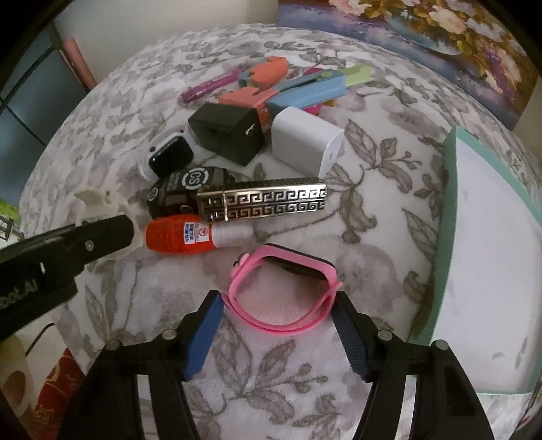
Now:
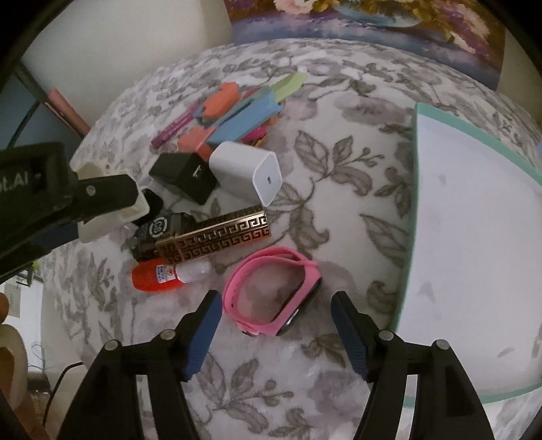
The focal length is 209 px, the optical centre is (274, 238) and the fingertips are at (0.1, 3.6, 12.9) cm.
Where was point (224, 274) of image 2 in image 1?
[266, 243]
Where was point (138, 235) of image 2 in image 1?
[162, 185]
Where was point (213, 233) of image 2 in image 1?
[270, 194]
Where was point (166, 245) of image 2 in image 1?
[211, 198]
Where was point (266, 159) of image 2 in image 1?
[339, 134]
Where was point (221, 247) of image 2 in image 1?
[273, 212]
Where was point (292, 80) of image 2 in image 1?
[361, 71]
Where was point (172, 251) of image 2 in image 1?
[216, 207]
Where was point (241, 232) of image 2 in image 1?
[299, 200]
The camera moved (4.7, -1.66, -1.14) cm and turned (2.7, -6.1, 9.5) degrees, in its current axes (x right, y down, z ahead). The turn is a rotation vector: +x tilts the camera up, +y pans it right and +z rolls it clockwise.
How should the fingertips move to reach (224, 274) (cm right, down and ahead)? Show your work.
Same point in image 1: (266, 243)
Lens distortion: small
Without the rotation = (266, 243) rotated by (-2.7, 6.1, -9.5) degrees = (290, 252)
Shift in x = 290 - 224 = 66 px
Pixels from centre = 290 - 274 = 16 px
Depth = (focal length * move right - pixels from centre * move ahead) / shift = (209 * 4.7 - 16 * (-1.14)) / 66 = (982.3 - (-18.24)) / 66 = 1000.54 / 66 = 15.2 cm
Right of the camera ~ -3.8 cm
Down from the camera ~ 2.7 cm
From the fingertips = (right, down, depth) - fingertips = (-3.8, 2.7, 15.2) - (0.1, 3.6, 12.9) = (-3.9, -0.9, 2.3) cm
If I closed now, would that point be between the fingertips? no
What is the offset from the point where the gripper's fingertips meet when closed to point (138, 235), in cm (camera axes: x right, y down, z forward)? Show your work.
Same point in image 1: (162, 185)
Lens distortion: too large to triangulate
Depth by eye ~ 15.4 cm
Right of the camera ~ -11.9 cm
Down from the camera ~ -0.3 cm
From the fingertips = (right, down, depth) - fingertips = (-11.9, -0.3, 15.4) - (0.1, 3.6, 12.9) = (-12.0, -3.9, 2.5) cm
If I closed now, would that point be between the fingertips? no
